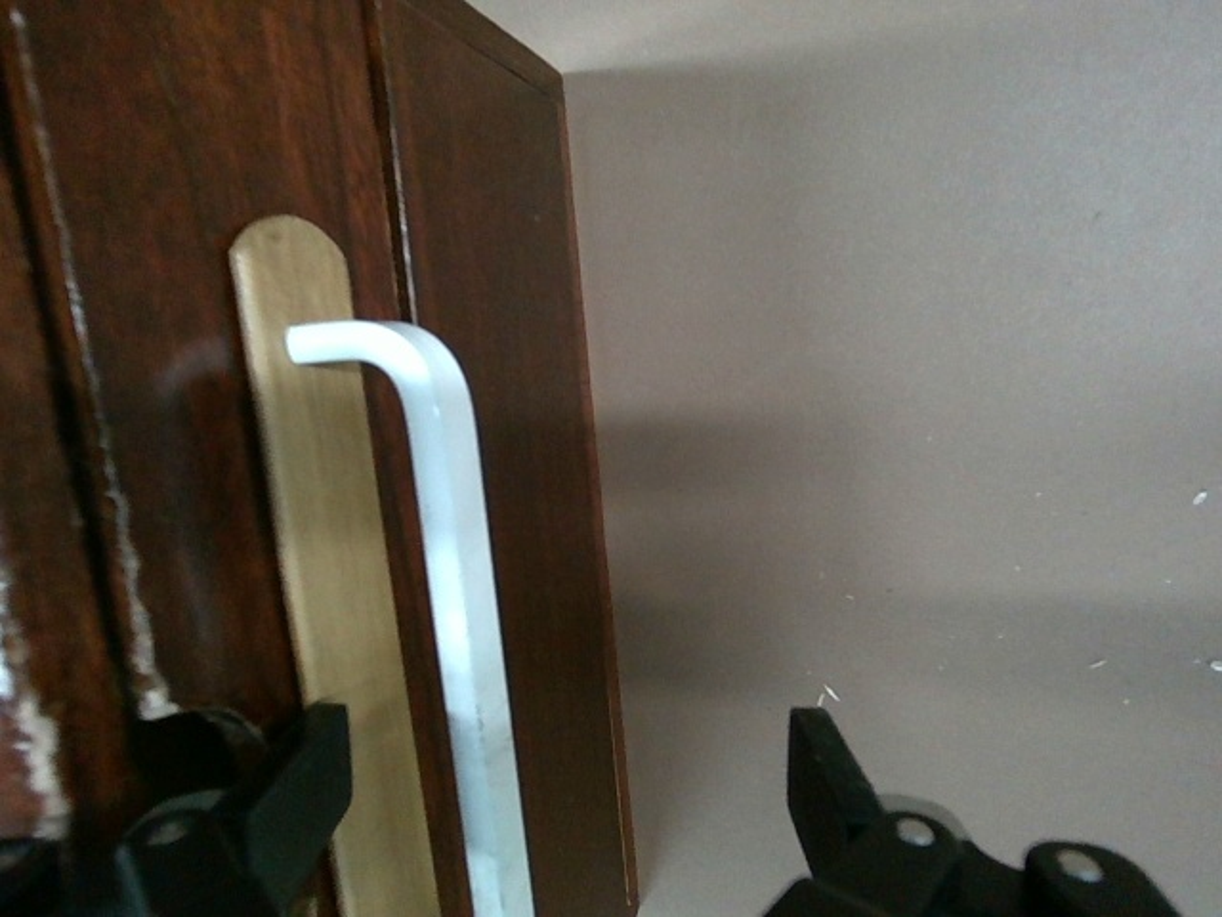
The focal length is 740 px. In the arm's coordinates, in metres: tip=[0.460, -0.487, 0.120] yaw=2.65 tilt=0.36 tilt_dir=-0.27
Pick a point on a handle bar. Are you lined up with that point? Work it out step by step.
Handle bar: at (461, 575)
Spot straight below the gripper: (708, 573)
Gap right in the picture ≈ -0.011 m
Gap up in the picture ≈ 0.046 m
Picture right, in the arm's axes = (cos(yaw), sin(yaw)) = (cos(2.65), sin(2.65)) = (-0.882, 0.472)
Picture up, in the arm's axes = (-sin(yaw), cos(yaw)) = (-0.472, -0.882)
Move = gap right × picture right + gap up × picture up = -0.011 × (-0.882, 0.472) + 0.046 × (-0.472, -0.882) = (-0.012, -0.046) m
Target = tip + move = (0.460, -0.487) + (-0.012, -0.046) = (0.448, -0.533) m
Distance to move = √((-0.012)² + (-0.046)²) = 0.048 m
Lined up (within 0.02 m)? 0.048 ≥ 0.02, so no
